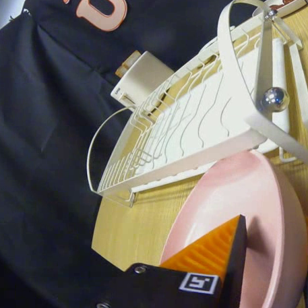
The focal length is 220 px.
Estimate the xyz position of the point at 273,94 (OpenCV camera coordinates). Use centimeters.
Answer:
(5.9, -3.5, 9.6)

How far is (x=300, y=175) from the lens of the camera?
140mm

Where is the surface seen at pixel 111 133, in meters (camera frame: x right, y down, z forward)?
(-0.230, -0.112, 1.149)

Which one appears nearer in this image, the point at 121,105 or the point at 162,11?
the point at 162,11

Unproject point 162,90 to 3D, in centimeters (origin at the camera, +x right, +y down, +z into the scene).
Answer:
(1.0, -14.2, 43.0)

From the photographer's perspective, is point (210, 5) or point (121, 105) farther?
point (121, 105)

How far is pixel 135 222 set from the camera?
15.06 inches

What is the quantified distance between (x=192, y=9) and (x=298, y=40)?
0.586m

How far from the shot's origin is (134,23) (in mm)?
781

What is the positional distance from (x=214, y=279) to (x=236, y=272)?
0.019m

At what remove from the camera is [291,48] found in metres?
0.204

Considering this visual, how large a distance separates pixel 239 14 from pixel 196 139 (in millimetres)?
584

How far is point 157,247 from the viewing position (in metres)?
0.288

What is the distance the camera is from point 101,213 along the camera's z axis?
0.658 m

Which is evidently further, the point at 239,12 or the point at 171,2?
the point at 171,2

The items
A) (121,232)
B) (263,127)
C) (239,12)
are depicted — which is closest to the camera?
(263,127)

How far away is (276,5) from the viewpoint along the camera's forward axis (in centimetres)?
34.5

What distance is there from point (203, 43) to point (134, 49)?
1.117ft

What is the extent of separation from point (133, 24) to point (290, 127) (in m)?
0.879

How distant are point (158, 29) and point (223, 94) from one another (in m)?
0.645

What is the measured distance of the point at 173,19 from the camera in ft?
2.265

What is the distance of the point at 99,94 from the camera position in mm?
1119

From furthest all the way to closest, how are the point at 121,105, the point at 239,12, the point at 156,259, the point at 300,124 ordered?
the point at 121,105 → the point at 239,12 → the point at 156,259 → the point at 300,124
